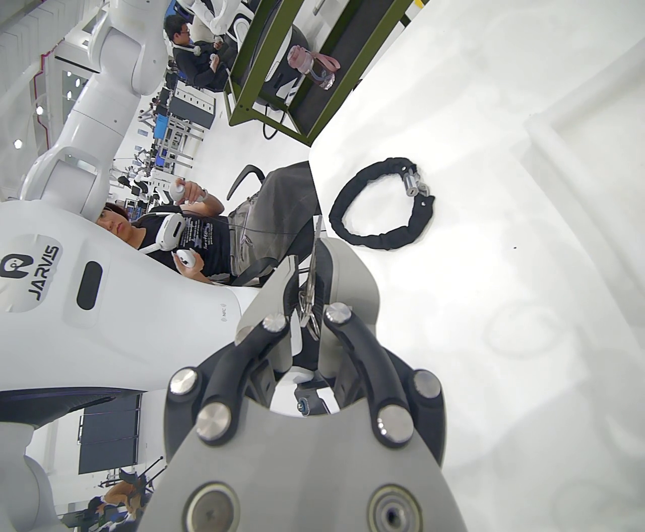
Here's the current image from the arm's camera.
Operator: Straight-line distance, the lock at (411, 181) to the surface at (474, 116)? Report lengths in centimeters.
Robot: About 13.7 centimeters
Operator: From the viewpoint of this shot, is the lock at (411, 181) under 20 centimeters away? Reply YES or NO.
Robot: NO
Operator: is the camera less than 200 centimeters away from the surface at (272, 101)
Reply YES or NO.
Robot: YES
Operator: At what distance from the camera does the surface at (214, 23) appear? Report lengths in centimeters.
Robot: About 171.7 centimeters
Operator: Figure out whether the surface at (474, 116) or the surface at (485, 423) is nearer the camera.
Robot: The surface at (485, 423)
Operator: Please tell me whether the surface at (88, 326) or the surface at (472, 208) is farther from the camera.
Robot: The surface at (472, 208)
